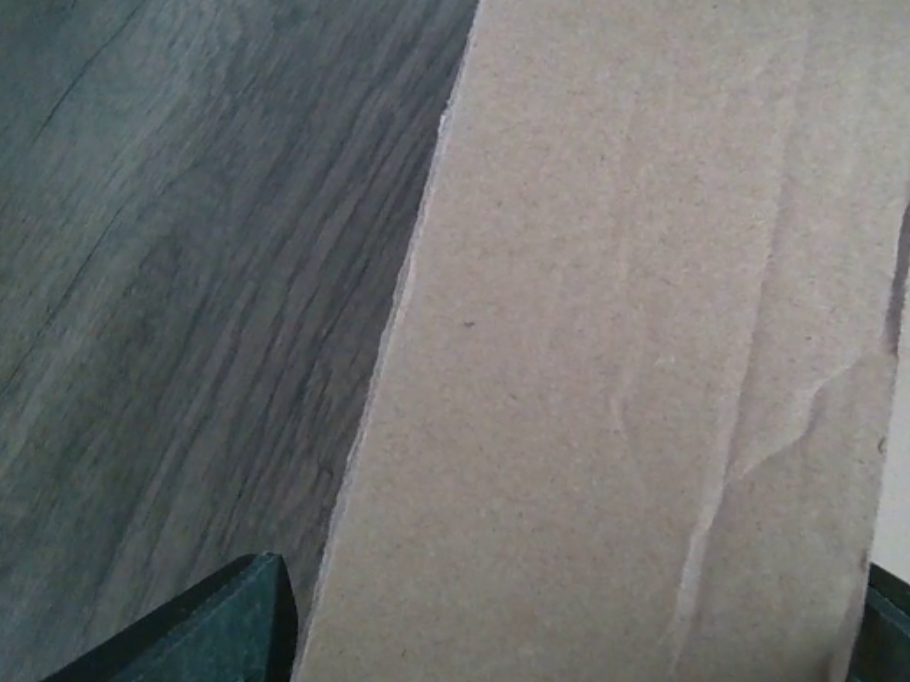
Operator: By how much, and which way, is the cardboard seen at x=600, y=539 off to the side of the gripper? I need it in cm.
Robot: right: 0.6 cm
Operator: In the wrist cam, what up/down offset separates the end effector's pointing axis from the cardboard seen at x=600, y=539? I need it in cm.
Robot: up: 1.8 cm
